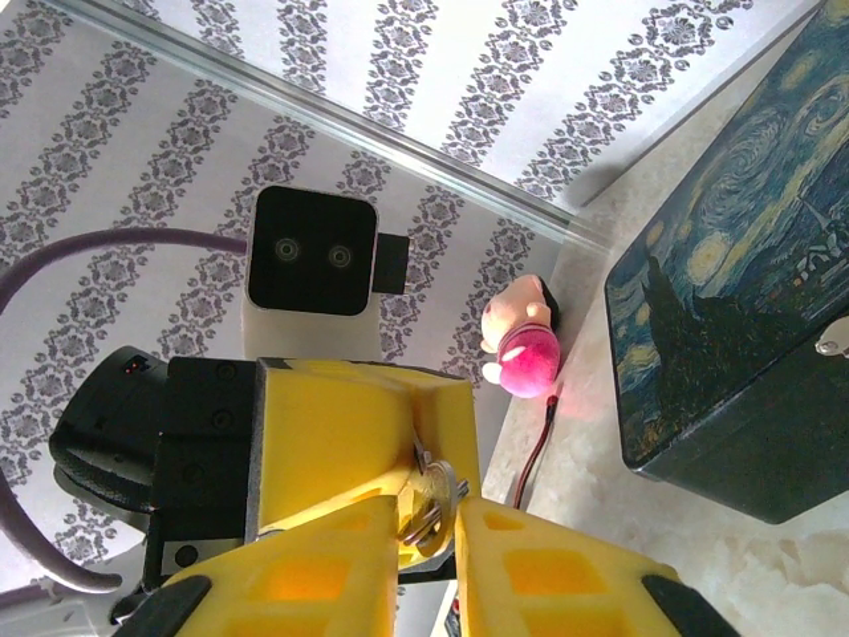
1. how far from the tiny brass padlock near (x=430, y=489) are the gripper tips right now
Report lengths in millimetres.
6
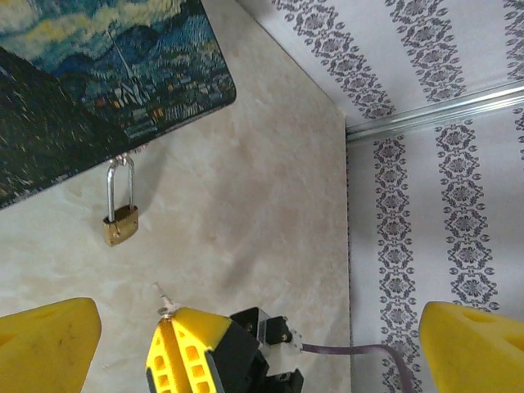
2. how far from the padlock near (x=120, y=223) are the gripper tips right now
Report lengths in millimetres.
195
